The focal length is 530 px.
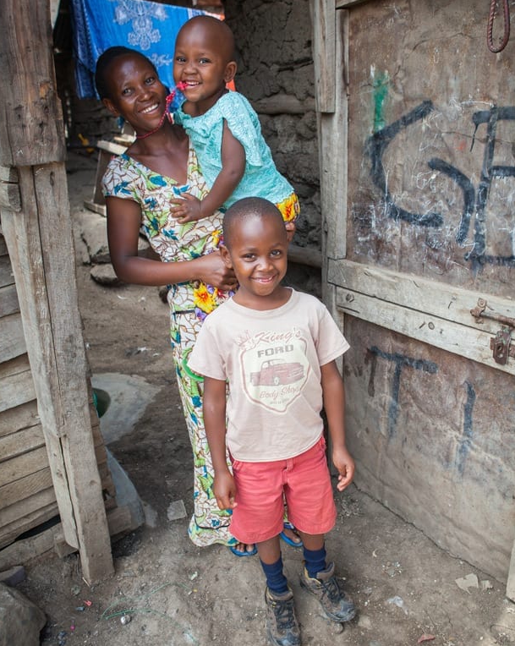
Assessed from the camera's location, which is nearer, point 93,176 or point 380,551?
point 380,551

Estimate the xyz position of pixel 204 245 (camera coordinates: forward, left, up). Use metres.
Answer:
(1.99, 0.20, 0.29)

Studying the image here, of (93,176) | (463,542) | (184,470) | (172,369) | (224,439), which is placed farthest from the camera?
(93,176)

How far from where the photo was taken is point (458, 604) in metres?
2.09

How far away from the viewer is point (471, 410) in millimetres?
2033

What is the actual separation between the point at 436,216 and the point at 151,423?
7.89 feet

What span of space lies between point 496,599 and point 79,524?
170cm

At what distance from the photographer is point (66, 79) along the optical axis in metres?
8.51

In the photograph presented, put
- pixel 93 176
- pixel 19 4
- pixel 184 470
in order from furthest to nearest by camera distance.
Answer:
pixel 93 176
pixel 184 470
pixel 19 4

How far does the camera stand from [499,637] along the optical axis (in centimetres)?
195

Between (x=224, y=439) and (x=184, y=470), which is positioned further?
(x=184, y=470)

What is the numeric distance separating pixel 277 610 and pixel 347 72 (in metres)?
2.13

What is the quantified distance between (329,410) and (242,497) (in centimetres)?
44

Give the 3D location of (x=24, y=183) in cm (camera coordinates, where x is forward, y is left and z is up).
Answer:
(171, 75, 45)

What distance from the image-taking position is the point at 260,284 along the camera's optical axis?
163 centimetres

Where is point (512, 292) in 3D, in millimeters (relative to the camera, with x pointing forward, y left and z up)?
(1761, -848, 100)

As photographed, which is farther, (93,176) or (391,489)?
(93,176)

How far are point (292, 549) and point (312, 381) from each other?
41.0 inches

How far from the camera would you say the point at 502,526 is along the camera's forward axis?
205 centimetres

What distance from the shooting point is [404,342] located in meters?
2.23

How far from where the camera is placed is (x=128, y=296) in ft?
19.5

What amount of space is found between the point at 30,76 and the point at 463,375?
1801mm

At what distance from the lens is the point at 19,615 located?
1944 millimetres
